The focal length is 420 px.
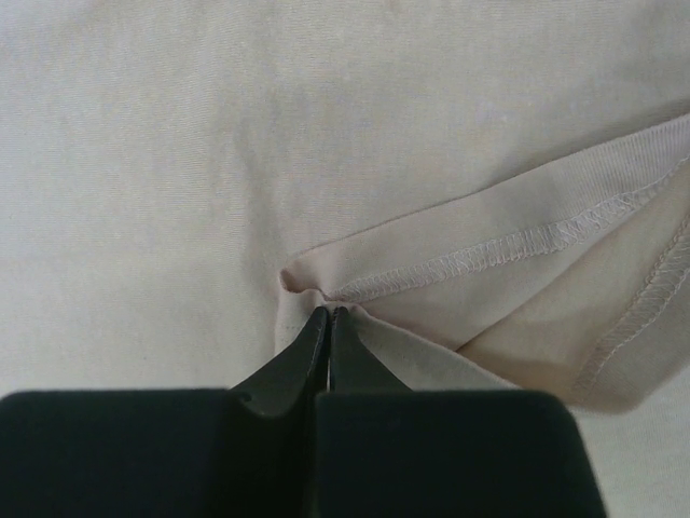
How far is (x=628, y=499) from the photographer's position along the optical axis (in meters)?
0.15

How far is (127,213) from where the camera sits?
0.16 metres

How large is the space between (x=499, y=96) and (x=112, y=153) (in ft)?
0.44

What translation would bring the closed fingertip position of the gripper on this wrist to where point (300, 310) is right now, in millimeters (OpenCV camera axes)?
(-11, -2, 5)

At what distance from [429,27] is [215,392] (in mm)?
126

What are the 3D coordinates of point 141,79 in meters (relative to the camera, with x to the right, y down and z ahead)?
(-0.071, -0.063, 0.144)

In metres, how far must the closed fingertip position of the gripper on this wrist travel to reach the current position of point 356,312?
0.009

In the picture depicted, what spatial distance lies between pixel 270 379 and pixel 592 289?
0.11 metres

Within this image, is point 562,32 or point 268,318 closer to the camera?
point 562,32

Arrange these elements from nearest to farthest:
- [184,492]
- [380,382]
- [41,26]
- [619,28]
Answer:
[184,492], [380,382], [619,28], [41,26]

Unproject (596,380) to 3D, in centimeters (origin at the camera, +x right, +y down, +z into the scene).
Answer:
(8.4, 4.0, 14.2)

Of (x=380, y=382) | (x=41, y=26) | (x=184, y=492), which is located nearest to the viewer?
(x=184, y=492)

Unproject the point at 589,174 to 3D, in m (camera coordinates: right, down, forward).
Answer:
(0.072, -0.026, 0.126)

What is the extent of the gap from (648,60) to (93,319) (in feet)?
0.70

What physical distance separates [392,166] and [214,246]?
0.233 feet

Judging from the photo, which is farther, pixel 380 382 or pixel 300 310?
pixel 300 310

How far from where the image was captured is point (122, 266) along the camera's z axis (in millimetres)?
164

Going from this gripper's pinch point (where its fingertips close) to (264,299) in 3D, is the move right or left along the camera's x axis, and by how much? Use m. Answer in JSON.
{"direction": "left", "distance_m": 0.025}

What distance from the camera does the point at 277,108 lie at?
13.9cm

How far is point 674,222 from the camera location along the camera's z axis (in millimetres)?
126

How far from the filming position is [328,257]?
0.15 m

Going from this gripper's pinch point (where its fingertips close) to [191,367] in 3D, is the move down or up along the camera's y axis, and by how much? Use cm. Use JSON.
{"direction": "down", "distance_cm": 2.3}

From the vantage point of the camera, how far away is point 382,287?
147 mm

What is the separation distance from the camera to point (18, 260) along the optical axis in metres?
0.17

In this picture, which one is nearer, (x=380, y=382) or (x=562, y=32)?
(x=380, y=382)

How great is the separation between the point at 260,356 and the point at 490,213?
0.10m

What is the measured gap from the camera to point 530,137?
0.420 ft
